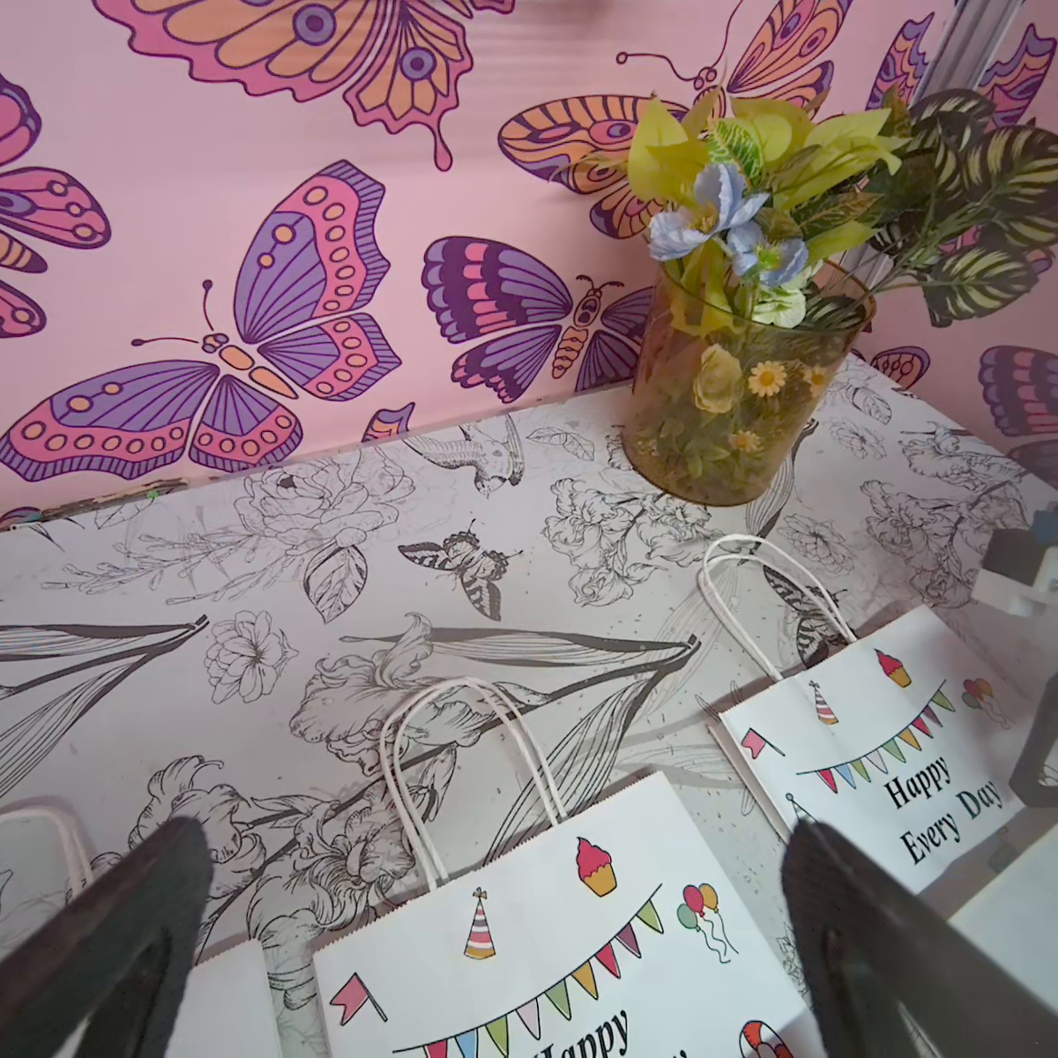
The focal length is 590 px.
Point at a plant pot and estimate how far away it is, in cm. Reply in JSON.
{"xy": [726, 398], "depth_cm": 45.6}
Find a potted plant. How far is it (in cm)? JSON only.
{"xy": [778, 189], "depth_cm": 37.8}
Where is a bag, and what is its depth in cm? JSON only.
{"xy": [591, 949], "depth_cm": 29.1}
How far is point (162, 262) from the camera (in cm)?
40.3
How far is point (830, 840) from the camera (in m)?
0.088
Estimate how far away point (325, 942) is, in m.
0.286
